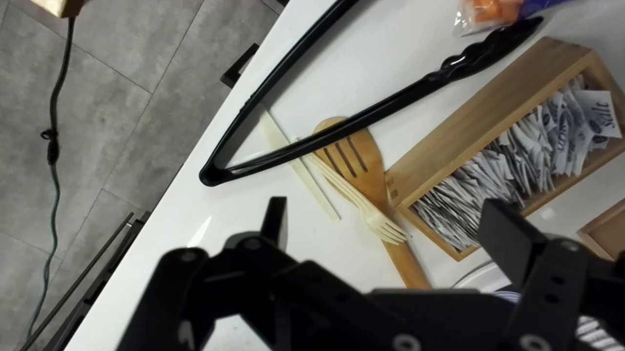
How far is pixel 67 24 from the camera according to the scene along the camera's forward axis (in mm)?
1092

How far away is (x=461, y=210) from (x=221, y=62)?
3.348 ft

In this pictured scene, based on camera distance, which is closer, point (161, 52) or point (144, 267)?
point (144, 267)

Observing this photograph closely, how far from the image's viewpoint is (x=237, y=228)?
0.386 meters

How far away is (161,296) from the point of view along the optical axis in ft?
0.298

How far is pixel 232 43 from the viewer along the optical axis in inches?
43.73

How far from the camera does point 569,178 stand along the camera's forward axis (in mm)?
282

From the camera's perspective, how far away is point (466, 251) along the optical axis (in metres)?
0.314

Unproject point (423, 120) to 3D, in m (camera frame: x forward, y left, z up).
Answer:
(0.323, -0.098, 0.051)

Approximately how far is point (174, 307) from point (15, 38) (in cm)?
143.4

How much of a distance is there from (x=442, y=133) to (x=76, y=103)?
130.3cm

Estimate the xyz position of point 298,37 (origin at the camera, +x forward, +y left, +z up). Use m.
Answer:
(0.291, 0.014, 0.113)

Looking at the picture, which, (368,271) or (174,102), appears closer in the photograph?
(368,271)

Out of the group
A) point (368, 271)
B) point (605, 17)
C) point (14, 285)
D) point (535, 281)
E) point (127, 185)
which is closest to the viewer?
point (535, 281)

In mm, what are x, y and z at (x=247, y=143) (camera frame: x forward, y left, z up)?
(335, 63, 31)

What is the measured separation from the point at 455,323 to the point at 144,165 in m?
1.409

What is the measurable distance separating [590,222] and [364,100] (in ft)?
0.904

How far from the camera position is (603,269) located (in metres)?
0.112

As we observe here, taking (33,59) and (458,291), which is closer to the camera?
(458,291)

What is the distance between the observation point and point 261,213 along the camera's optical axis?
0.376m

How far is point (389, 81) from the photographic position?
0.307 m

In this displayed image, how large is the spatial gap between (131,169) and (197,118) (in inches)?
13.67

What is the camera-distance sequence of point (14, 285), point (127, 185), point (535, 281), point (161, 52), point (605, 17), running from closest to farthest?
1. point (535, 281)
2. point (605, 17)
3. point (161, 52)
4. point (127, 185)
5. point (14, 285)
